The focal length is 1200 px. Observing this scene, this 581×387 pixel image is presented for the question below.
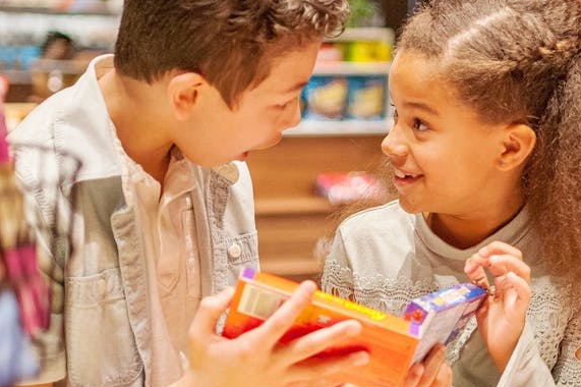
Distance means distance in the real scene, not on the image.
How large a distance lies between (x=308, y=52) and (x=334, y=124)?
491 centimetres

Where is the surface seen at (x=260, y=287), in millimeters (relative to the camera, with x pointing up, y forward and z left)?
(-99, 1279, 30)

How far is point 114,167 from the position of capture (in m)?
1.68

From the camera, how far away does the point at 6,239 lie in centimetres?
91

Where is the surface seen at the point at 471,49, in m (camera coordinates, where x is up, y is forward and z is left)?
(0.22, 1.84, -0.28)

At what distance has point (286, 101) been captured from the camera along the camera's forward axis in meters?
1.68

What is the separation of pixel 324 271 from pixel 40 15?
7.43 m

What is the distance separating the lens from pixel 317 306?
4.25 ft

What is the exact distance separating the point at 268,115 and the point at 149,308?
12.9 inches

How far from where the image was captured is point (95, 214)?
5.53ft

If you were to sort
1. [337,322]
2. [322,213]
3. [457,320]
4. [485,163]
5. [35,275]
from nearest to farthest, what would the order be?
[35,275]
[337,322]
[457,320]
[485,163]
[322,213]

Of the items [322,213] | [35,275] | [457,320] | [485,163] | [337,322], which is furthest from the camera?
[322,213]

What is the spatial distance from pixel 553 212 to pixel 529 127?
0.45 feet

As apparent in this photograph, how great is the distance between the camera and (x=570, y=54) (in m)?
1.88

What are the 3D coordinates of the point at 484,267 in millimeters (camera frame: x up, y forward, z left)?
(-105, 1697, -277)

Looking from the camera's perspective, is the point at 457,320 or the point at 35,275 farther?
the point at 457,320

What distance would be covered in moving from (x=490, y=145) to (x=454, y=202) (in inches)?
4.2

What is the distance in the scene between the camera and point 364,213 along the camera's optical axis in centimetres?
202

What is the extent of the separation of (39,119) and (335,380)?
0.60m

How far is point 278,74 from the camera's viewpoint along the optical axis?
163cm

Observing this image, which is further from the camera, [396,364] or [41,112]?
[41,112]

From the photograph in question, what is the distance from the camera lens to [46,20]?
9059 millimetres
